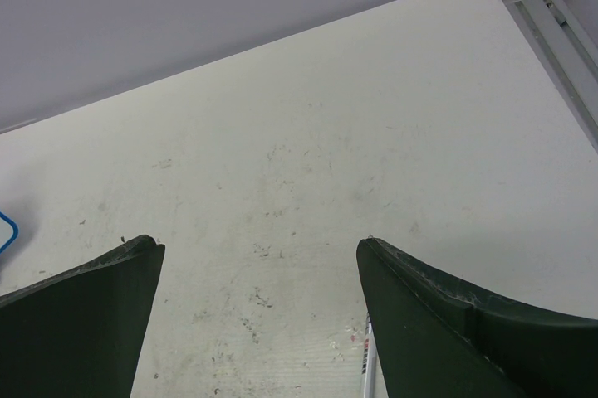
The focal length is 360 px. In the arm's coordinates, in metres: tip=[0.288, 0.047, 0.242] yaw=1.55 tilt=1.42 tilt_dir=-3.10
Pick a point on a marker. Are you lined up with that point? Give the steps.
Marker: at (367, 365)
Going straight down, the gripper lands at: (354, 339)
Gap right in the image ≈ 0.009 m
Gap up in the image ≈ -0.024 m
Image right, in the arm's axes = (cos(yaw), sin(yaw)) = (cos(1.55), sin(1.55)) = (0.021, 1.000)
Image up, in the arm's axes = (-sin(yaw), cos(yaw)) = (-1.000, 0.021)
Move = gap right * image right + gap up * image up = 0.009 * (0.021, 1.000) + (-0.024) * (-1.000, 0.021) = (0.024, 0.008) m
Goal = tip + move = (0.288, 0.047) + (0.024, 0.008) = (0.312, 0.055) m
Distance to move = sqrt(0.024^2 + 0.008^2) = 0.025 m
Lined up (within 0.02 m)? 0.025 >= 0.02, so no
